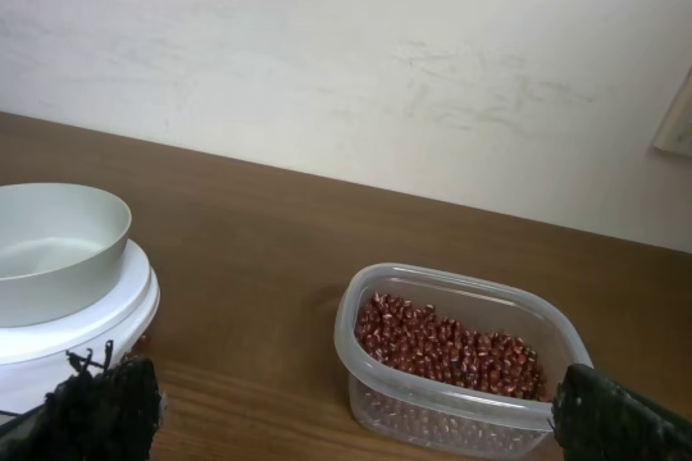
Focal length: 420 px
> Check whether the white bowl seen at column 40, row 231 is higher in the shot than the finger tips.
yes
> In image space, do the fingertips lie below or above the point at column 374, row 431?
above
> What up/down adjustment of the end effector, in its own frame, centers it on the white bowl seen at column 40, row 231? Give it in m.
0.060 m down
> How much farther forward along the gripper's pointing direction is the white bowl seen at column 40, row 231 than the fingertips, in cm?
21.1 cm
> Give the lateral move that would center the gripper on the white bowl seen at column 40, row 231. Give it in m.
0.247 m to the left
